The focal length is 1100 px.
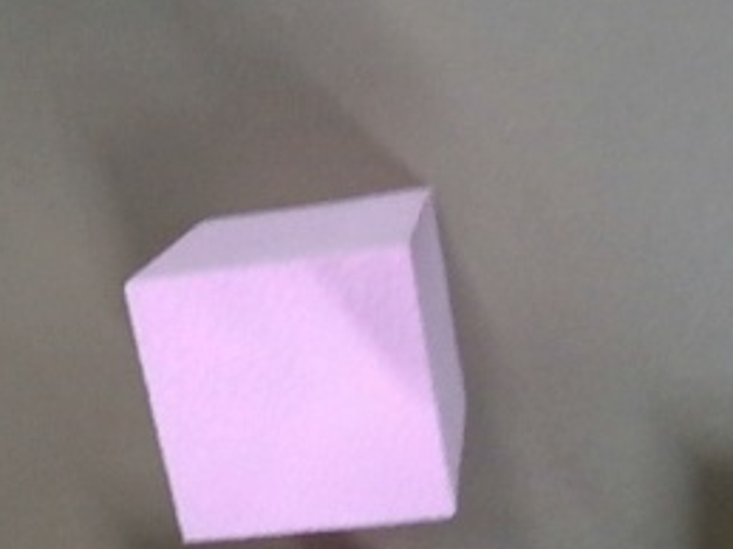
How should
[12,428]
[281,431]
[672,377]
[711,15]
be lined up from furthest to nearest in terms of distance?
1. [12,428]
2. [672,377]
3. [711,15]
4. [281,431]

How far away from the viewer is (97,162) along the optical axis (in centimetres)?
28.7

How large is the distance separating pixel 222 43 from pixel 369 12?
0.04 meters

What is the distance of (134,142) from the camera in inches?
11.20

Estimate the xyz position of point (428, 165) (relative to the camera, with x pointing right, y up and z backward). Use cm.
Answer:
(1.5, 2.7, -27.6)

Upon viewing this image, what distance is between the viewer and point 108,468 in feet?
1.01

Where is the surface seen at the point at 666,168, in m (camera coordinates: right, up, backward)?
(0.073, 0.026, -0.268)

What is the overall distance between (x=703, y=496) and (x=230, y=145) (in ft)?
0.50

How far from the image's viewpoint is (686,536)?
291mm

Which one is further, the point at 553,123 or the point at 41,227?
the point at 41,227

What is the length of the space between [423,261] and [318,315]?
0.03 meters

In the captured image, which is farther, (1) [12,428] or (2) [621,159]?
(1) [12,428]

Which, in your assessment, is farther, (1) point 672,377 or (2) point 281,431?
(1) point 672,377

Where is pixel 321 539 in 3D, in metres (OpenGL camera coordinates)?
(-0.013, -0.074, -0.306)

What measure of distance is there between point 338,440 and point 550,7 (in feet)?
0.38

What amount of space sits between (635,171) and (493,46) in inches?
1.81

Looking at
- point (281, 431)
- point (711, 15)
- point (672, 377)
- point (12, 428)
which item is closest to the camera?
point (281, 431)

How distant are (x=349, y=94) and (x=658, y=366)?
0.341 feet

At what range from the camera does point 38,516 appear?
1.039 feet

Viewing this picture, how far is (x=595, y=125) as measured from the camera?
0.27 m

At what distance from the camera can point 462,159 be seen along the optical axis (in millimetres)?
274

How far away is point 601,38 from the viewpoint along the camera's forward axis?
10.34 inches

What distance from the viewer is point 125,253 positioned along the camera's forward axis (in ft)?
0.96
